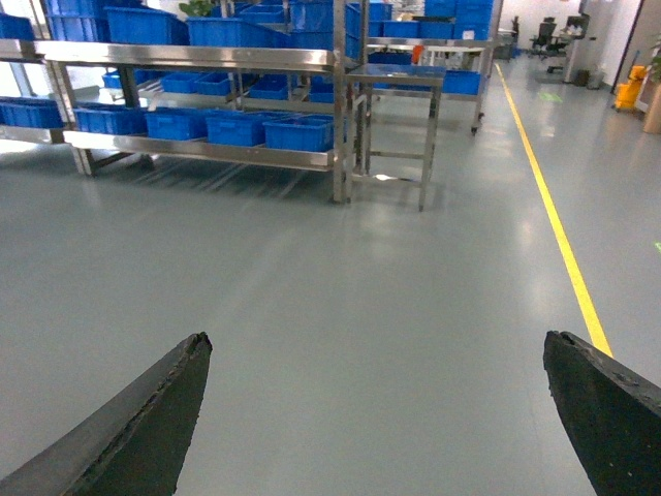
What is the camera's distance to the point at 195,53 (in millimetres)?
2275

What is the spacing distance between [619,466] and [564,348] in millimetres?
24

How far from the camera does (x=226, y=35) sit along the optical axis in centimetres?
226.5

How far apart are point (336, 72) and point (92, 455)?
2397mm

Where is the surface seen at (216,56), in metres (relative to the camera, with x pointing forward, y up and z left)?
(2.254, 1.094, 0.654)

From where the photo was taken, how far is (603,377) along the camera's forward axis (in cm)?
8.1

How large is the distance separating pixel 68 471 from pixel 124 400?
0.016 metres

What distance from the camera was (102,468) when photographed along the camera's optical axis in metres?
0.062

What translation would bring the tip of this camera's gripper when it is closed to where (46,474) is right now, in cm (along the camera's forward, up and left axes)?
(-4.1, -0.8, 5.1)

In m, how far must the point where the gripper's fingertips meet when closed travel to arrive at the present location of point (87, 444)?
0.060

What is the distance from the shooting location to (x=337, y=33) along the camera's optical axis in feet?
7.112

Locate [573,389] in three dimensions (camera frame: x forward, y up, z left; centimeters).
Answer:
(8.9, -2.8, -5.1)

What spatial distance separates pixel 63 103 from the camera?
2780 mm

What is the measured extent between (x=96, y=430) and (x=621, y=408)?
3.64 inches

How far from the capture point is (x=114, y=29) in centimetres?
232.2

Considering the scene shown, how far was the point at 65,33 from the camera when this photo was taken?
8.109 feet

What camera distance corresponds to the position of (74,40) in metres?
2.472

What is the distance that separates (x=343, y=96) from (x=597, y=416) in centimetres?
243.9

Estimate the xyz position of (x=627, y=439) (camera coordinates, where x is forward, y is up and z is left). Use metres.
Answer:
(0.076, -0.033, -0.053)

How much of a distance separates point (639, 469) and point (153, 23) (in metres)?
2.813
